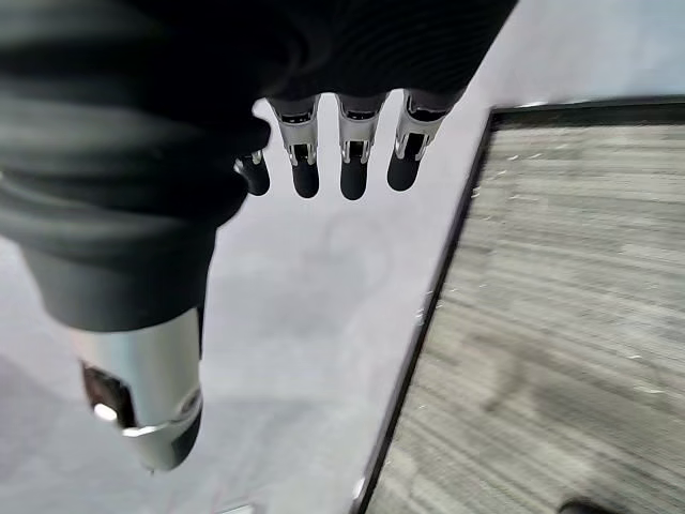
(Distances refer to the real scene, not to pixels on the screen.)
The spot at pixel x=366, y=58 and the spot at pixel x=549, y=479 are 0.72 m apart.
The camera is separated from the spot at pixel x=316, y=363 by 0.47 m.
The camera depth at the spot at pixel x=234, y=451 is 0.41 m.
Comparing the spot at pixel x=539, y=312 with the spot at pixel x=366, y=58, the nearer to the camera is the spot at pixel x=366, y=58.
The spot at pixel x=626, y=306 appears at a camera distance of 0.56 m.
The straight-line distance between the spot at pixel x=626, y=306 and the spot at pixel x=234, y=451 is 0.64 m.
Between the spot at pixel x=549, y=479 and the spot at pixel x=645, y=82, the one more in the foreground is the spot at pixel x=645, y=82.
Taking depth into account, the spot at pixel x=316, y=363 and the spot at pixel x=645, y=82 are 0.63 m apart.
